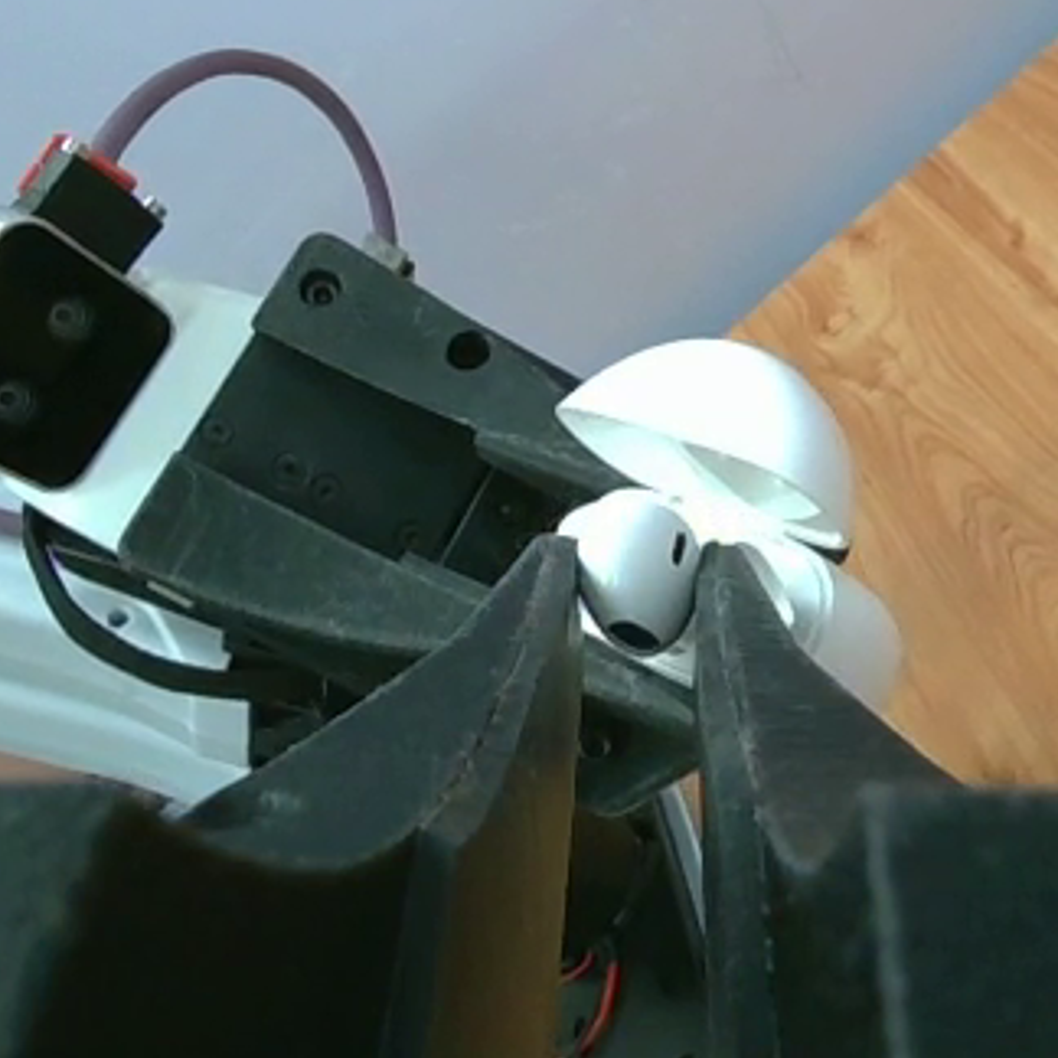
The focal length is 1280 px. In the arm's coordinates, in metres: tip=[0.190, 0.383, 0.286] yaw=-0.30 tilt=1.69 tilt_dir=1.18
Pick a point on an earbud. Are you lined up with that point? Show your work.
Earbud: pixel (635, 550)
Where the gripper would land if lowered straight down: (645, 580)
Offset right in the picture: about -0.001 m
Offset up in the picture: about 0.004 m
Picture right, in the arm's axes = (cos(yaw), sin(yaw)) = (cos(-0.30), sin(-0.30)) = (0.955, -0.296)
Picture up, in the arm's axes = (-sin(yaw), cos(yaw)) = (0.296, 0.955)
Move = offset right * picture right + offset up * picture up = -0.001 * (0.955, -0.296) + 0.004 * (0.296, 0.955) = (0.000, 0.004) m
Goal = tip + move = (0.190, 0.383) + (0.000, 0.004) = (0.190, 0.387) m
Distance to move = sqrt(0.000^2 + 0.004^2) = 0.004 m
Lined up (within 0.02 m)? 0.004 < 0.02, so yes
